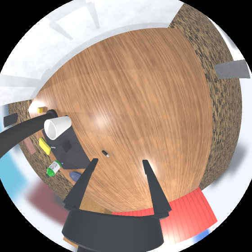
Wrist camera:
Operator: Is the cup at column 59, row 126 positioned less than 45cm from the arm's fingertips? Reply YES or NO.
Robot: YES.
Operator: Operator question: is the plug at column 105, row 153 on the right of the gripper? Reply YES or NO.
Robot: NO.
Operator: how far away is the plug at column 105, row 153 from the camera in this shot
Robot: 35.5cm.
